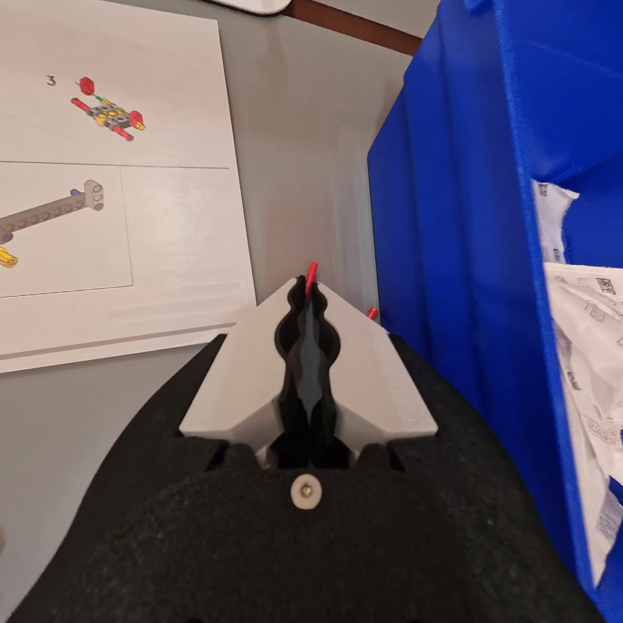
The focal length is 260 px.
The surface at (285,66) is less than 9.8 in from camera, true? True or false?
True
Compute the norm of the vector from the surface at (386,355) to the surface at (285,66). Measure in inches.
About 8.1 in
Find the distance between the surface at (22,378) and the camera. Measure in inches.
About 4.6 in
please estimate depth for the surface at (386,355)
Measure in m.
About 0.086 m
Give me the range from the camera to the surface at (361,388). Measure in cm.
About 7.5 cm
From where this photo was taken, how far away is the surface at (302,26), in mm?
About 183 mm
